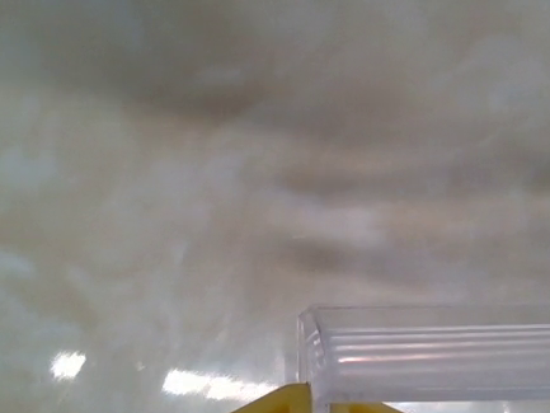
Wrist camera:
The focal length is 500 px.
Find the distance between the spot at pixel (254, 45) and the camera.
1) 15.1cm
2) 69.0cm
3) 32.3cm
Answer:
1) 15.1cm
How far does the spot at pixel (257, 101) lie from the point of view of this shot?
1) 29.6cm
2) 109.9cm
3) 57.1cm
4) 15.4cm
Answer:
4) 15.4cm
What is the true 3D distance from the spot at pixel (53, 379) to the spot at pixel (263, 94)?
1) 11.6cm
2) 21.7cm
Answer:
1) 11.6cm
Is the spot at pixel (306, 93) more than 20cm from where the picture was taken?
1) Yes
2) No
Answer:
2) No
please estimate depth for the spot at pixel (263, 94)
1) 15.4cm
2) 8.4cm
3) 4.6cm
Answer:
1) 15.4cm
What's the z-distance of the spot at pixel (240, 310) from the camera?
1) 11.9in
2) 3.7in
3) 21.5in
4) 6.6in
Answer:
4) 6.6in
